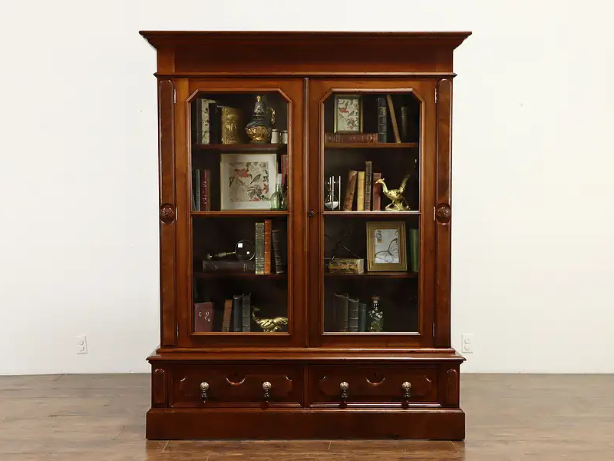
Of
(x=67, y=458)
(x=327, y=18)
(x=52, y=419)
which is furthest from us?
(x=327, y=18)

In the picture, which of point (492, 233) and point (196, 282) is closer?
point (196, 282)

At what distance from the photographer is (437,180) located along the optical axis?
2.62 metres

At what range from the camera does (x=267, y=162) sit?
8.75 ft

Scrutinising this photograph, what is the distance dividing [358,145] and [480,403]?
1497 millimetres

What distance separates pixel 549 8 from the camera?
3595mm

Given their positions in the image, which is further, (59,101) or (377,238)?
(59,101)

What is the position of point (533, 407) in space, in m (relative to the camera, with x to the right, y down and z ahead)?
(1.14, 0.89, 3.06)

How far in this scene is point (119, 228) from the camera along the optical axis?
142 inches

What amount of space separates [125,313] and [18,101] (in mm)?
1411

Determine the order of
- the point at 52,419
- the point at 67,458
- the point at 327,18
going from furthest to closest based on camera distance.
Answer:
the point at 327,18 → the point at 52,419 → the point at 67,458

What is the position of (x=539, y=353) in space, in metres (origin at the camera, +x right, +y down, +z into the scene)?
(1.42, 0.75, 3.69)

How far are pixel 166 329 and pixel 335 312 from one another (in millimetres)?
747

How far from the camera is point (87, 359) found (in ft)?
12.0

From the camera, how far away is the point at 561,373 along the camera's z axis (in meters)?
3.70

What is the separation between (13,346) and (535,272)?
3198 mm

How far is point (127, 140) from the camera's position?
141 inches

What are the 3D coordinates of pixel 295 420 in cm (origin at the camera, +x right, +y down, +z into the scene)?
(-5, 83, 265)

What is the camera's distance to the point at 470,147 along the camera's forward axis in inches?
143

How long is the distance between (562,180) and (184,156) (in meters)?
2.31

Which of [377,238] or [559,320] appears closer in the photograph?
[377,238]

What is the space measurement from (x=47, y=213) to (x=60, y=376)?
977mm

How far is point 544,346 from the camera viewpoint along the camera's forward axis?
3691 mm
